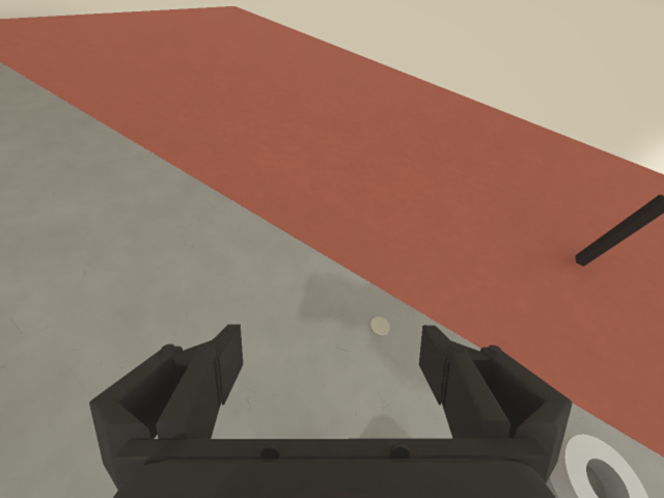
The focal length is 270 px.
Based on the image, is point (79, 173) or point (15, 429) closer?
point (15, 429)

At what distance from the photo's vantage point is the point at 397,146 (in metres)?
2.45

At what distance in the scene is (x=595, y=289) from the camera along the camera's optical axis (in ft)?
5.60

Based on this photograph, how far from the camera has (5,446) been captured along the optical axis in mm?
179

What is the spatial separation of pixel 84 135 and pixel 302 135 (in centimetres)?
204.1

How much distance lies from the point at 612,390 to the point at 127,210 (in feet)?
6.47

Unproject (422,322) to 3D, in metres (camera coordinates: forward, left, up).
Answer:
(0.296, -0.099, -0.080)

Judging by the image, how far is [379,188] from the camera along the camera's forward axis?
1988 mm

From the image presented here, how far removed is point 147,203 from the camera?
33.3 centimetres

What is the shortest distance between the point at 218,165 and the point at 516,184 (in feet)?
8.06

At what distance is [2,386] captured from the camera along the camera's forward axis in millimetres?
198

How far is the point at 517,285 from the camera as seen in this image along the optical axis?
63.34 inches

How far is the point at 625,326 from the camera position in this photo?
1.56 meters

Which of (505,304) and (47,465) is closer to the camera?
(47,465)

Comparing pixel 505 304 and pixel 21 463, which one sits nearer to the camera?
pixel 21 463

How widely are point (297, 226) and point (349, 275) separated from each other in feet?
4.29

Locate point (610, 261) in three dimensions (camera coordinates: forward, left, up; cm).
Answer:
(192.2, -196.9, -9.2)
